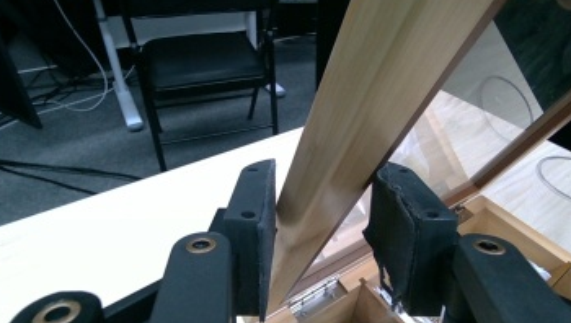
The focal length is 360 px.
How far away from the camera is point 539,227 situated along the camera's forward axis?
0.310 metres

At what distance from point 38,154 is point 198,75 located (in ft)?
2.846

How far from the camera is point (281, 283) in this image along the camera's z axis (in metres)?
0.153

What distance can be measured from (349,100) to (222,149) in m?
1.506

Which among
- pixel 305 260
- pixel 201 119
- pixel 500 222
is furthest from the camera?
pixel 201 119

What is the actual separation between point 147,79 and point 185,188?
87.4 centimetres

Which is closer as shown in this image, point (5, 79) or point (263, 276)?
point (263, 276)

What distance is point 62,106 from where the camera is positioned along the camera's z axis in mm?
1814

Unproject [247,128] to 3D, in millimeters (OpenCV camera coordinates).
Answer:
(-180, -157, 1687)

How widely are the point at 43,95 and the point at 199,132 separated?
931mm

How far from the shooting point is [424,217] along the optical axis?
2.85 inches

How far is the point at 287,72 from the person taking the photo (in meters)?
2.183

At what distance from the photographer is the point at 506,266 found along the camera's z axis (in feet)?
0.200

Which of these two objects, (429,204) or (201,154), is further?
(201,154)

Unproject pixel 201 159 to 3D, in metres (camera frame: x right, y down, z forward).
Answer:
(-0.351, -0.009, 1.493)

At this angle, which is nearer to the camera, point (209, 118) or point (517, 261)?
point (517, 261)

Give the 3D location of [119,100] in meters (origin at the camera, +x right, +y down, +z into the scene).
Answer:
(-0.805, -0.297, 1.749)

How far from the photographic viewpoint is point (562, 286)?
0.829ft

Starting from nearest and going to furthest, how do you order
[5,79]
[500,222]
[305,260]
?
1. [305,260]
2. [500,222]
3. [5,79]

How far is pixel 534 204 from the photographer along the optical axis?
0.308 meters

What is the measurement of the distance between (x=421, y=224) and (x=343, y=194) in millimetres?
27

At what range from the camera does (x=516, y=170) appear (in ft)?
1.468

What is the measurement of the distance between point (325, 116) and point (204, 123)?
5.549ft
